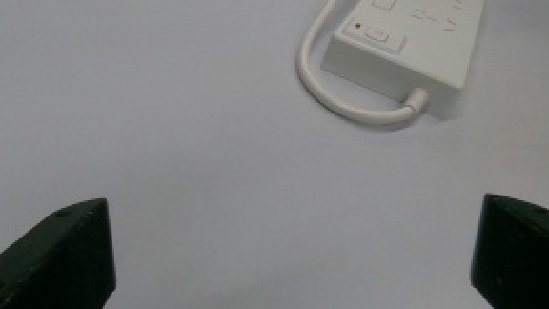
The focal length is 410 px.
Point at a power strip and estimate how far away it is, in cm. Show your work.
Pixel: (399, 50)
Edge pixels: (355, 7), (472, 48)
Size in the image = sqrt((472 - 355)^2 + (48 - 7)^2) = 124 px
Actual size: about 8.3 cm
Distance from the camera = focal length * actual size / size in the image = 410 * 8.3 / 124 = 27.4 cm
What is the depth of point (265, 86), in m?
0.249
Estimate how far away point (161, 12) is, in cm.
28.6
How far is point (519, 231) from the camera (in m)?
0.080
